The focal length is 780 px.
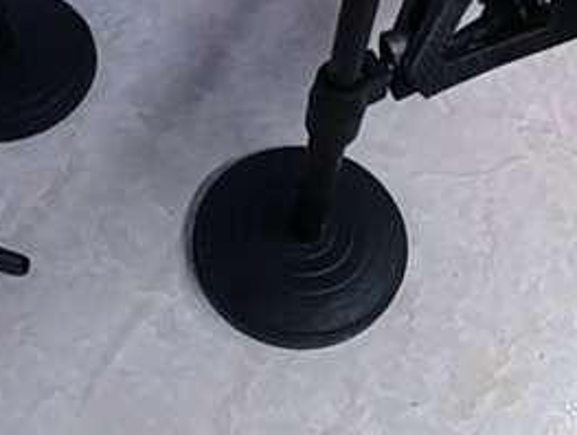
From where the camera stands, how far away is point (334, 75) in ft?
0.912

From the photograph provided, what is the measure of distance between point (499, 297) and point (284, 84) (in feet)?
0.580

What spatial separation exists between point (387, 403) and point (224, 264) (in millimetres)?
107

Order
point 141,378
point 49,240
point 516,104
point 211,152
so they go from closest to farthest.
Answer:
point 141,378 < point 49,240 < point 211,152 < point 516,104

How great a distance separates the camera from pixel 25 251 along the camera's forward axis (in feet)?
1.294

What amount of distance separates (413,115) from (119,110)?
174mm

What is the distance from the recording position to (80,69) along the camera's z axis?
0.440 metres

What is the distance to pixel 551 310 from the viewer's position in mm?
410

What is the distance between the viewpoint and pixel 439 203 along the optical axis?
434 mm

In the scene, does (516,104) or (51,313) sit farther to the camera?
(516,104)

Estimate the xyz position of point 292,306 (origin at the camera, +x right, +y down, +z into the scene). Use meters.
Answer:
(0.002, 0.044, 0.384)

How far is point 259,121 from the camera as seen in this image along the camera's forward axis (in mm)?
446

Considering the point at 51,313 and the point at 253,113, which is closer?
the point at 51,313

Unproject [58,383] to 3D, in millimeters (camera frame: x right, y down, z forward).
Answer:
(-111, 83, 364)

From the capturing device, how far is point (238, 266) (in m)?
0.390

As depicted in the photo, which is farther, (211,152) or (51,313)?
(211,152)

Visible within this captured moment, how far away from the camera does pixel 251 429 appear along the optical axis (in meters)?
0.366

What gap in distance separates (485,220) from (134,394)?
213 millimetres

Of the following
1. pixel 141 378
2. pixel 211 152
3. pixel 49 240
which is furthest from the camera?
pixel 211 152

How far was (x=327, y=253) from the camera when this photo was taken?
39.6 cm

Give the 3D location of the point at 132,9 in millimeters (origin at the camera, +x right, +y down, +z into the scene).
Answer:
(-99, -132, 477)

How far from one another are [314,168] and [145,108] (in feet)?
0.489

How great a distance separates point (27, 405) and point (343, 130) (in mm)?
202
